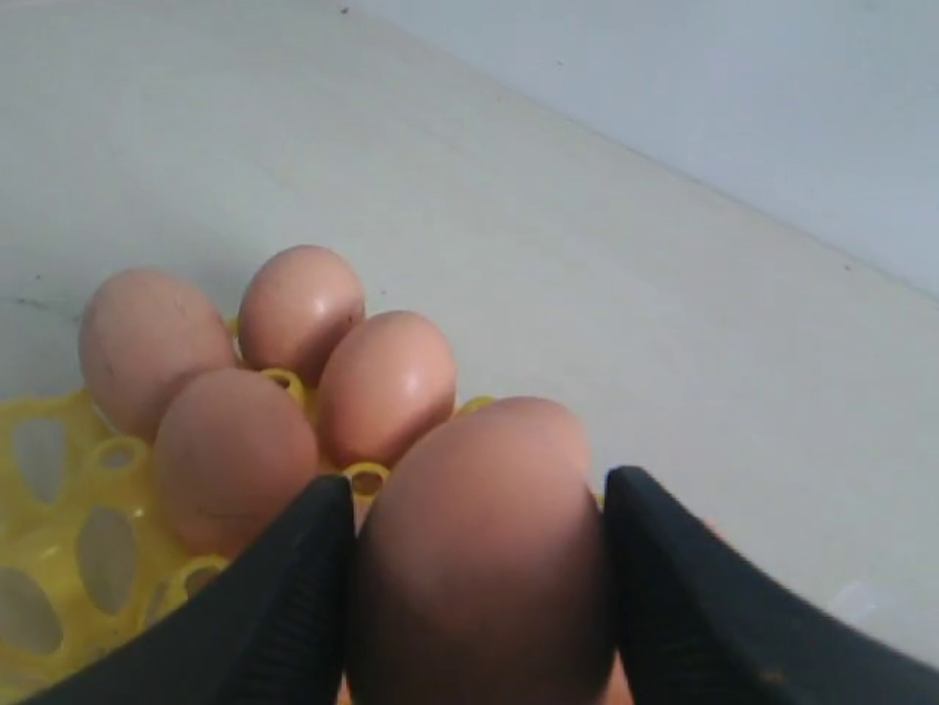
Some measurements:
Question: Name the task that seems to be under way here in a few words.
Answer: Handling eggs at a yellow tray

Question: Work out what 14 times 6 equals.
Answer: 14 times 6 equals 84.

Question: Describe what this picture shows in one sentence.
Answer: A dark two-fingered gripper has a brown egg between its fingers, above a yellow egg tray holding more brown eggs.

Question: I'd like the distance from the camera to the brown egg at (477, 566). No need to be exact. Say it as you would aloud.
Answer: four inches

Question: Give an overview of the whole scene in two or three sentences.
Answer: A yellow tray with several brown eggs and some empty slots sits on a pale, plain surface. In the foreground, two dark gripper fingers are on either side of another brown egg. The background is light and mostly bare, with a few small dark specks.

